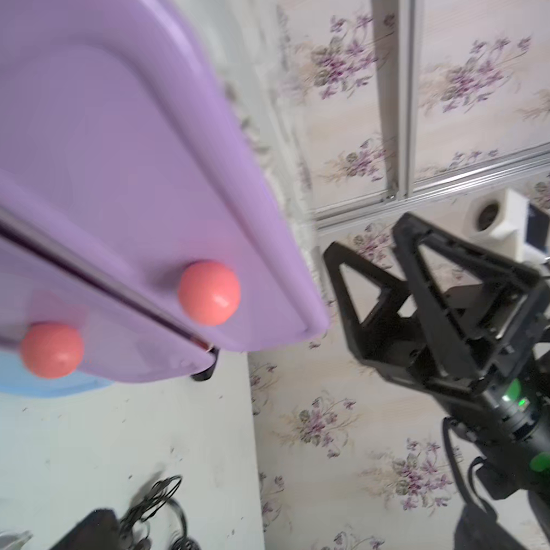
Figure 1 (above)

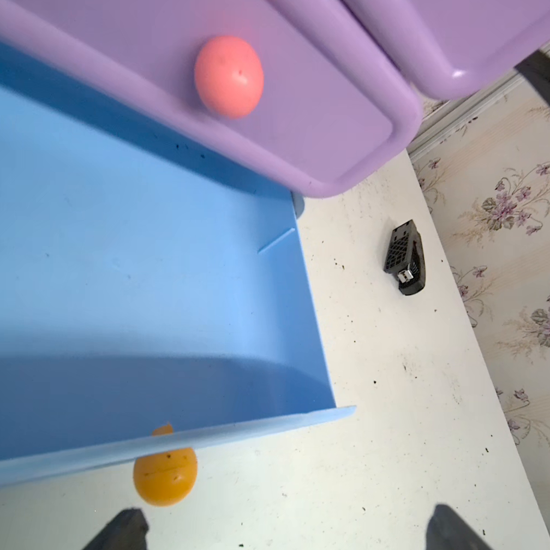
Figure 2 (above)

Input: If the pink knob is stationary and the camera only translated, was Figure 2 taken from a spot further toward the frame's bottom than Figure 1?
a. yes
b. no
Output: a. yes
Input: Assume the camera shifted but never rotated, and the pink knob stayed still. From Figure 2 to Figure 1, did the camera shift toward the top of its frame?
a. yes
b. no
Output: a. yes
